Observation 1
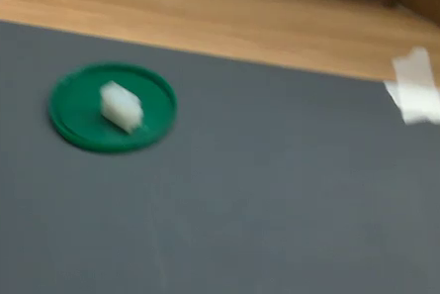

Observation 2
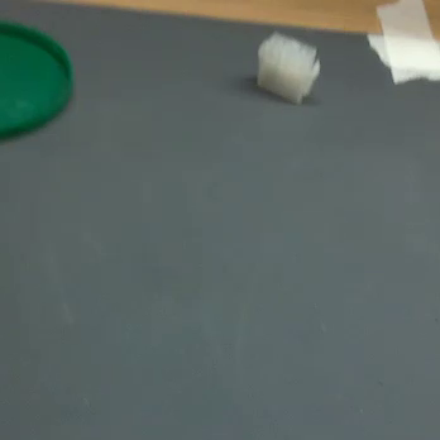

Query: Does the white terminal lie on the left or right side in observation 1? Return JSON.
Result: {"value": "left"}
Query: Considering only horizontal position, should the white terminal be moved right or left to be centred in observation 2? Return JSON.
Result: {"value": "left"}
